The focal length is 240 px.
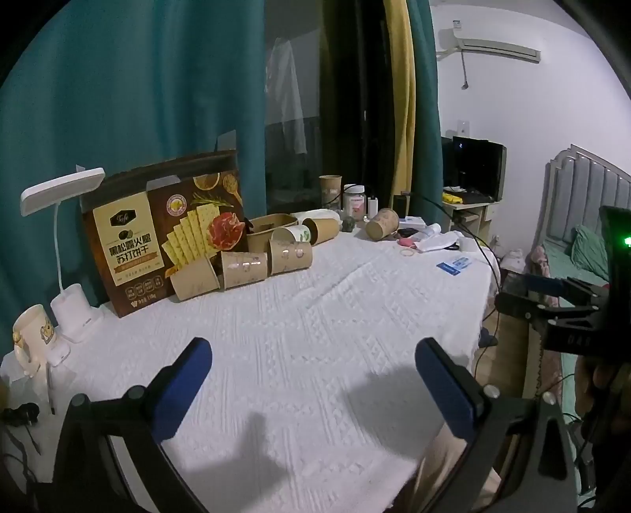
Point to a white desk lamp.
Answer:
(63, 190)

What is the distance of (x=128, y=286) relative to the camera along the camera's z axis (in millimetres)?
361

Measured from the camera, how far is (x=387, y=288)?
436mm

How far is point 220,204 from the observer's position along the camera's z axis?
18.04 inches

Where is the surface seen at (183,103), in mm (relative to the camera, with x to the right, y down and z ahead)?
(-305, -390, 414)

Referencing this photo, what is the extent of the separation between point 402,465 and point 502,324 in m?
1.602

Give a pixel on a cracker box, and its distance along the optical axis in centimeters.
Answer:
(165, 233), 39.1 centimeters

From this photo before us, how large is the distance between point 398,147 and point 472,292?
844 mm

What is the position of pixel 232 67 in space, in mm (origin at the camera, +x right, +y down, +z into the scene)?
(-187, -470, 397)

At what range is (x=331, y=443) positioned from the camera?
195mm

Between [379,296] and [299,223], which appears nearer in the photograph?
[379,296]

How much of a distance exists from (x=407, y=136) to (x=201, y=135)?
92.0 cm

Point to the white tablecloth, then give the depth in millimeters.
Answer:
[315, 336], 337 millimeters

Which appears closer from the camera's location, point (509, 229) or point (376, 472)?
point (376, 472)

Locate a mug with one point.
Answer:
(33, 336)

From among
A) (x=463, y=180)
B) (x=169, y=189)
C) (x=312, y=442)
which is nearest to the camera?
(x=312, y=442)

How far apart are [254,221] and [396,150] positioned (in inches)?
30.51

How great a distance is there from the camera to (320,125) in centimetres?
121.8

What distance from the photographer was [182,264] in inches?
17.19

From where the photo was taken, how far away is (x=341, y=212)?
76.3cm

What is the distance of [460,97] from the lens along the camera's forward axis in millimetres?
1410
